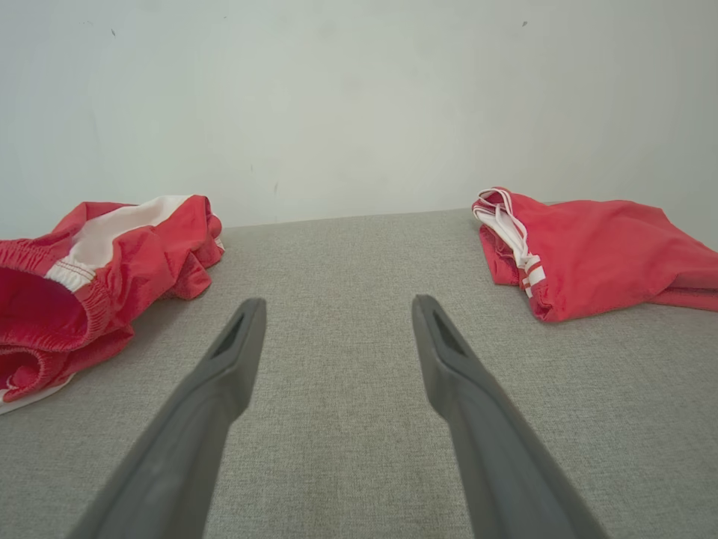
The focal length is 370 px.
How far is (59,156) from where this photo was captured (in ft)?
1.981

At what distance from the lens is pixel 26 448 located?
0.681 ft

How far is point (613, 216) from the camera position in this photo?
34.5 centimetres

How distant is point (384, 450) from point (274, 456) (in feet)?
0.203

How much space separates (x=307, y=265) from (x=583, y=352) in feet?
0.798

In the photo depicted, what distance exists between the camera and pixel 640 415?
0.205 metres

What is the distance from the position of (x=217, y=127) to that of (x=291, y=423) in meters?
0.524

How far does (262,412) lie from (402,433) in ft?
0.284

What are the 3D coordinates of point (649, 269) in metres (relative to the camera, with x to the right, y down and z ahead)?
(0.225, 0.000, 0.283)

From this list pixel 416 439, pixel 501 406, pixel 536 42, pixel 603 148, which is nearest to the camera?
pixel 501 406

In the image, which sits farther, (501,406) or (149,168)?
(149,168)

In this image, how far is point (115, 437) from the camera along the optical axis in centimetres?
21.1

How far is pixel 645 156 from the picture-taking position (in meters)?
0.612

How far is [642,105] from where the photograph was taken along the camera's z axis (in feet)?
1.889

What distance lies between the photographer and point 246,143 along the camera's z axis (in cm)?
60.1

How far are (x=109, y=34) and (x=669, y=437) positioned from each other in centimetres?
76.1

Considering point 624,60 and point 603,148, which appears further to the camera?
point 603,148

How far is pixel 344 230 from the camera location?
44.2 cm

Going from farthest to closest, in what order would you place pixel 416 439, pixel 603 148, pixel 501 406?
pixel 603 148 > pixel 416 439 > pixel 501 406

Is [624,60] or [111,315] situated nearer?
[111,315]

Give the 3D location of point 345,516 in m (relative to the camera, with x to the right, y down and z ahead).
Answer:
(-0.006, 0.122, 0.171)

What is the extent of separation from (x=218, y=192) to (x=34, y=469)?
0.508 meters

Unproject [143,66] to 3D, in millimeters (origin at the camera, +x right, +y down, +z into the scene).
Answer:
(-318, -300, 548)
